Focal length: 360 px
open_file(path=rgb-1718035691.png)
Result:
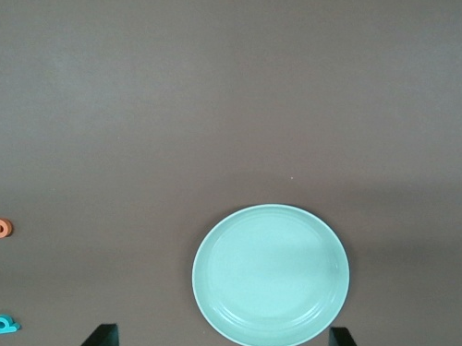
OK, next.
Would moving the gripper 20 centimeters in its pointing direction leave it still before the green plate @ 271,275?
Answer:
yes
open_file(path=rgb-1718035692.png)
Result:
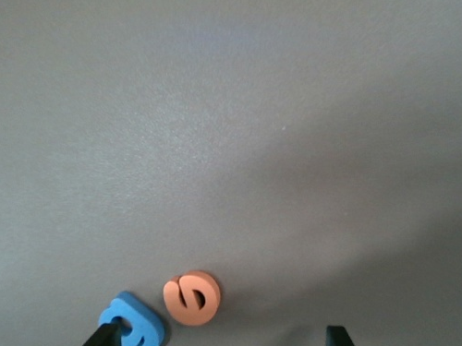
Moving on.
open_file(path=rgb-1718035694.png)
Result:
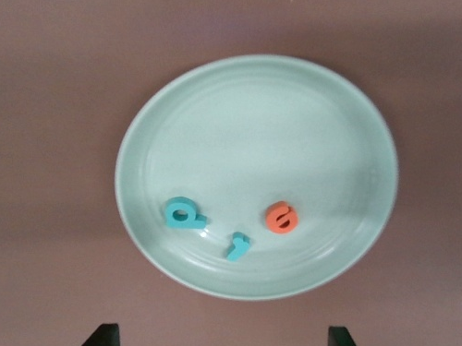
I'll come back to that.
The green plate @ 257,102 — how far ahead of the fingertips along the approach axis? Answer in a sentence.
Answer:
The green plate @ 257,102 lies ahead of the gripper tips, along the gripper axis, by 8.8 centimeters.
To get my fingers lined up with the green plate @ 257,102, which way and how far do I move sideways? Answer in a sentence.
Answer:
The lateral offset of the green plate @ 257,102 from the gripper fingertips is 1.7 centimeters right.
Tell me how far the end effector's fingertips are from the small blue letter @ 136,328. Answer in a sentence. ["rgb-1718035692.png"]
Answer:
The small blue letter @ 136,328 sits 4.7 centimeters from the gripper's fingertips.
